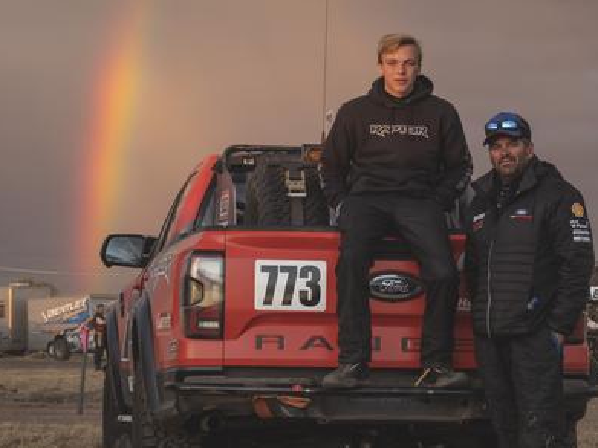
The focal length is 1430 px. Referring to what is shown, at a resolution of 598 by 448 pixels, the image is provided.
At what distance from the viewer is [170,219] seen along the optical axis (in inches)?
337

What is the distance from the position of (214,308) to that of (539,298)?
146cm

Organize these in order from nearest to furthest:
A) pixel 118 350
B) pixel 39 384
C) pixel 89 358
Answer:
pixel 118 350
pixel 39 384
pixel 89 358

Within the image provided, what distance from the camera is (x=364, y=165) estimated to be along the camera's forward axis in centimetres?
673

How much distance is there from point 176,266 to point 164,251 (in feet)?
3.02

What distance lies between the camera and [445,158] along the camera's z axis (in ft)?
22.5

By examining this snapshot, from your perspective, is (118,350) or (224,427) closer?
(224,427)

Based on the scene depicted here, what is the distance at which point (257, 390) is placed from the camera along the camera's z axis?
619 cm

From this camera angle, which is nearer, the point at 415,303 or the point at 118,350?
the point at 415,303

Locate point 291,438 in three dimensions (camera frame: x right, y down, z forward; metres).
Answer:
(-0.04, 1.05, 7.01)

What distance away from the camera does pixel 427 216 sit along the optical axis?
6.52 m

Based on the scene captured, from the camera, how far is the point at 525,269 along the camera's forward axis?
6.38m

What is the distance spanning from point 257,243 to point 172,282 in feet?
1.67

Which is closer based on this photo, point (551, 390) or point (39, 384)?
point (551, 390)

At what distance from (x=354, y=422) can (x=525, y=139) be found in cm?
154

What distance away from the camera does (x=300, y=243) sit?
6.42 metres

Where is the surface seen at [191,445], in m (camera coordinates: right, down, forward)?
(-0.51, 1.05, 6.78)

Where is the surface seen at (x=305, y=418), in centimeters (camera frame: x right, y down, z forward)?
(3, 86, 631)

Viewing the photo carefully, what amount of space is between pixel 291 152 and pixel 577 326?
251cm

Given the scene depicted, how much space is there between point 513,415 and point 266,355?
116 centimetres

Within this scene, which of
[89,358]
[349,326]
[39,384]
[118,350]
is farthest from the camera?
[89,358]

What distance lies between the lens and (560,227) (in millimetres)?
6430

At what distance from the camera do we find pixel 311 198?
23.6 ft
